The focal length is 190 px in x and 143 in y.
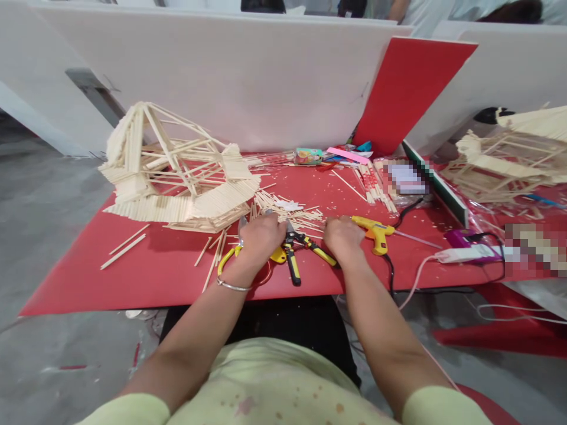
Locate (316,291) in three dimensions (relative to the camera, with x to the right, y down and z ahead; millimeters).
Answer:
(64, 209, 371)

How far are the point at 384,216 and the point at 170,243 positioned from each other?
54.4 centimetres

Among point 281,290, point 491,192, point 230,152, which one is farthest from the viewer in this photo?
point 491,192

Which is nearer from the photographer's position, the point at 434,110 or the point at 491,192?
the point at 491,192

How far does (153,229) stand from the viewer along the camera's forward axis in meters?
0.438

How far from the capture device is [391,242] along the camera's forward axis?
0.454m

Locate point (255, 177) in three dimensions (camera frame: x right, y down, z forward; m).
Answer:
(-0.053, -0.089, 0.353)

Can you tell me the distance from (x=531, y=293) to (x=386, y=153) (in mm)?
717

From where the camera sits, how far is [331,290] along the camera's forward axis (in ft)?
1.221

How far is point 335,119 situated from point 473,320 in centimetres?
143.1

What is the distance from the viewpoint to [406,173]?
54.0 cm

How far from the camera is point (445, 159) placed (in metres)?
0.694

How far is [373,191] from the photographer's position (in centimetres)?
56.1

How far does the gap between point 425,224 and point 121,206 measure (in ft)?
2.181

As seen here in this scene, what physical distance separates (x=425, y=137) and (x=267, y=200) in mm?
645

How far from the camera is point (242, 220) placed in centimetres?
45.7

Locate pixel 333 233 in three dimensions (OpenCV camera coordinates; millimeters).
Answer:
(100, 55, 373)

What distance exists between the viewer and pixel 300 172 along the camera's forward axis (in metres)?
0.627

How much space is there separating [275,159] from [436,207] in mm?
517

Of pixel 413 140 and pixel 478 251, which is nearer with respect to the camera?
pixel 478 251

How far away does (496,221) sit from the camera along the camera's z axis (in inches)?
20.42

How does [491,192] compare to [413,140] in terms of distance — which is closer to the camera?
[491,192]

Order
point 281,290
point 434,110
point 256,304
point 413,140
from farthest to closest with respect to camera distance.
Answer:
point 413,140 → point 434,110 → point 256,304 → point 281,290
